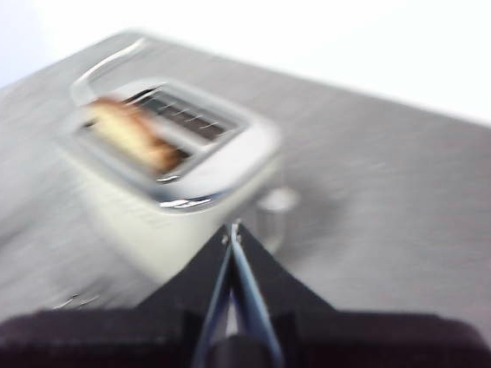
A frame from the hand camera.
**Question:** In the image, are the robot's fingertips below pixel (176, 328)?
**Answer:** no

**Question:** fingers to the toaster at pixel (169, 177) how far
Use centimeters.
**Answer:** 25.5 cm

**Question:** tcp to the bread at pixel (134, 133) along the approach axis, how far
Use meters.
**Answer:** 0.269 m

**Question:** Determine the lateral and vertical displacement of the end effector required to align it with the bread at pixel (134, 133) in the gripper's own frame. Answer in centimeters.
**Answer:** 9.8 cm to the left, then 4.6 cm down

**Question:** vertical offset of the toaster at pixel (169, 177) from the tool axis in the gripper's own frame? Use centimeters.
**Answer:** 7.9 cm down

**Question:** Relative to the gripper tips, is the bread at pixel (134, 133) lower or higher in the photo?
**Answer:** higher

